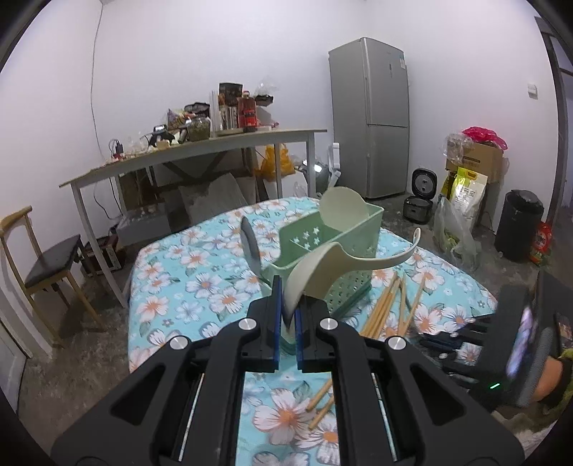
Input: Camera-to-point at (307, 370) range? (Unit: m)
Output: Depth: 0.07 m.
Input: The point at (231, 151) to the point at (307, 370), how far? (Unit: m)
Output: The distance is about 1.86 m.
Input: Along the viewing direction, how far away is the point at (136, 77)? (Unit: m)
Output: The depth is 1.35 m.
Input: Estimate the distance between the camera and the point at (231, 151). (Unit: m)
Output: Close to 1.73 m.
